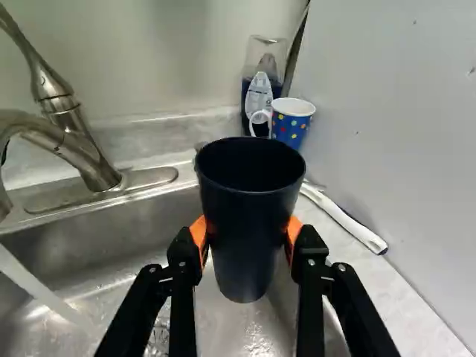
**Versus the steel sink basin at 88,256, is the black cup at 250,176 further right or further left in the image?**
Right

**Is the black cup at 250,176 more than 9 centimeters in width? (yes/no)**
No

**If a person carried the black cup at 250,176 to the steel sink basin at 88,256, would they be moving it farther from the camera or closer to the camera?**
Farther

